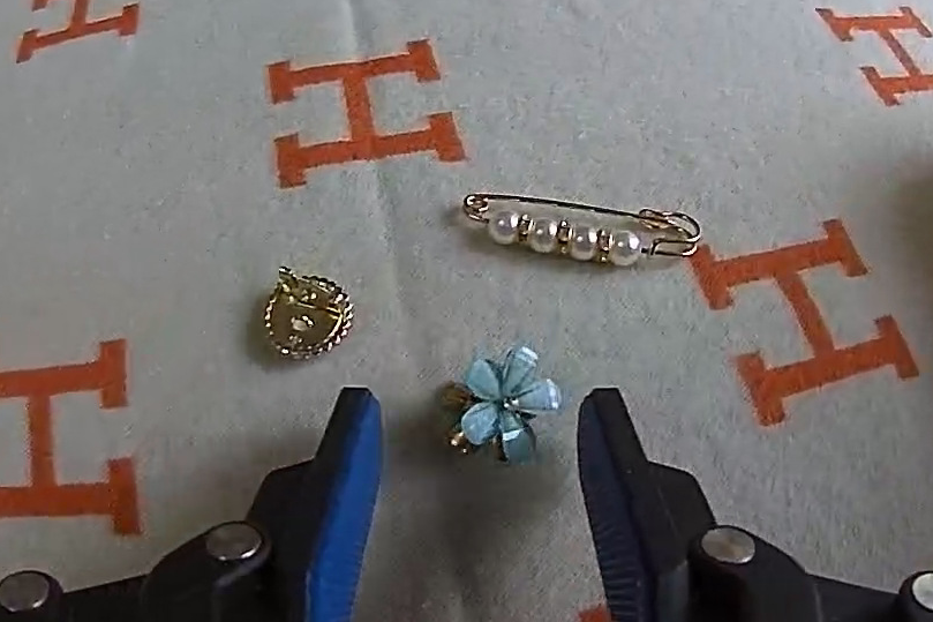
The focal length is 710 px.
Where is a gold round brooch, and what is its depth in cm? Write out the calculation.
Position in the image: (303, 316)
Opposite edges: (292, 361), (320, 276)
Span in the image = √((320 - 292)² + (361 - 276)²) = 89 px
Actual span ≈ 1.9 cm
Depth = focal length · actual span / span in the image = 710 · 1.9 / 89 = 15.2 cm
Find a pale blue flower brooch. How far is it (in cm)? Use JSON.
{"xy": [501, 422], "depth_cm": 12.4}
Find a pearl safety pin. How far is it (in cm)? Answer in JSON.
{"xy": [581, 235], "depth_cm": 15.2}
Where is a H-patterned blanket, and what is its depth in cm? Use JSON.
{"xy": [197, 166], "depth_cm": 16.8}
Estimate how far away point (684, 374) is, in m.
0.141
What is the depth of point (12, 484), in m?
0.124
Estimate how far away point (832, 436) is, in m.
0.133
